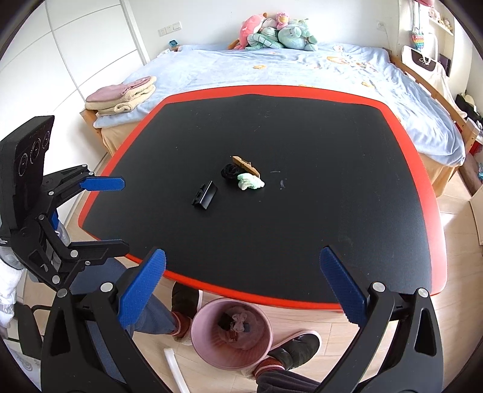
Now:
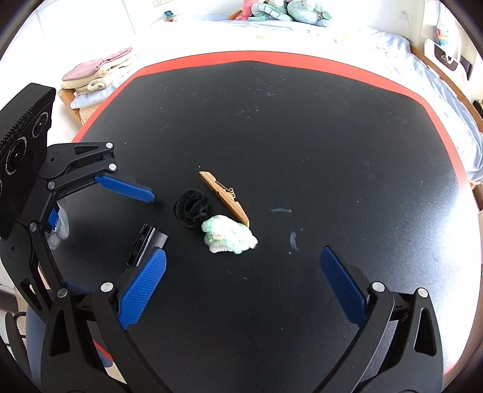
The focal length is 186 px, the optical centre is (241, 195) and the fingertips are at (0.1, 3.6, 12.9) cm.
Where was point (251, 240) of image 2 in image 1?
[261, 183]
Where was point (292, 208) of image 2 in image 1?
[280, 170]
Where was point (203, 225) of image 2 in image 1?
[238, 176]
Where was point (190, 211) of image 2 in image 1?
[231, 171]
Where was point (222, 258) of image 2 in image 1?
[247, 193]
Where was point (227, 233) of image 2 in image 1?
[250, 178]
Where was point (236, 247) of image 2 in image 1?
[255, 184]
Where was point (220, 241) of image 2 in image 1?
[247, 182]
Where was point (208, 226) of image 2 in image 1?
[240, 177]
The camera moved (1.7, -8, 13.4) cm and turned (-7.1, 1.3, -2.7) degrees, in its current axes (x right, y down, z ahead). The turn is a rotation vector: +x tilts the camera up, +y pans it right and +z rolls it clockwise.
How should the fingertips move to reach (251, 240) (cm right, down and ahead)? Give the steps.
In image 1: (261, 183)
Lens distortion: small
Without the rotation = (261, 183) rotated by (7.1, -1.3, 2.7) degrees = (258, 160)
Shift in y = 160 − 240 = -80 px
Pixels from centre = 160 − 195 = -35 px
Depth = (focal length × move down − pixels from centre × move ahead) ÷ shift = (186 × (-8) − (-35) × 13.4) ÷ (-80) = (-1488 − (-469)) ÷ (-80) = -1019 ÷ (-80) = 12.7 cm
Right of the camera = (x − centre x) × depth ÷ focal length = (251 − 241) × 12.7 ÷ 186 = 0.7 cm
Down from the camera = (y − centre y) × depth ÷ focal length = (240 − 195) × 12.7 ÷ 186 = 3.1 cm
From the fingertips = (right, down, depth) − fingertips = (0.7, 3.1, 12.7) − (0.1, 3.6, 12.9) = (0.6, -0.5, -0.2) cm
Between the fingers? yes
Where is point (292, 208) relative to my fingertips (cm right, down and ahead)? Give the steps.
In image 1: (280, 170)
Lens distortion: small
Without the rotation = (280, 170) rotated by (7.1, -1.3, 2.7) degrees = (278, 148)
Shift in y = 148 − 208 = -60 px
Pixels from centre = 148 − 195 = -47 px
Depth = (focal length × move down − pixels from centre × move ahead) ÷ shift = (186 × (-8) − (-47) × 13.4) ÷ (-60) = (-1488 − (-629.8)) ÷ (-60) = -858.2 ÷ (-60) = 14.3 cm
Right of the camera = (x − centre x) × depth ÷ focal length = (292 − 241) × 14.3 ÷ 186 = 3.9 cm
Down from the camera = (y − centre y) × depth ÷ focal length = (208 − 195) × 14.3 ÷ 186 = 1.0 cm
From the fingertips = (right, down, depth) − fingertips = (3.9, 1.0, 14.3) − (0.1, 3.6, 12.9) = (3.8, -2.6, 1.4) cm
Between the fingers? no
